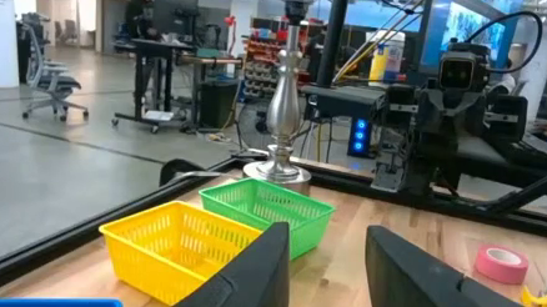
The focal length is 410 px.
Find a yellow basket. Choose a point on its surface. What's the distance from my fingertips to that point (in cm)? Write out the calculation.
Where the fingertips would meet: at (329, 243), depth ≈ 11.0 cm
Yellow basket: at (172, 243), depth ≈ 50.6 cm
Forward = object depth − fingertip depth = 50.6 − 11.0 = 39.6 cm
Right of the fingertips ≈ -15.9 cm
Down from the fingertips ≈ 7.0 cm
Straight-line distance = √(forward² + right² + down²) = √(39.6² + (-15.9)² + 7.0²) = 43.2 cm
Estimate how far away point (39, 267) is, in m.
0.442
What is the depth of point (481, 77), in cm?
57.8
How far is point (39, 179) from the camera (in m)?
2.553
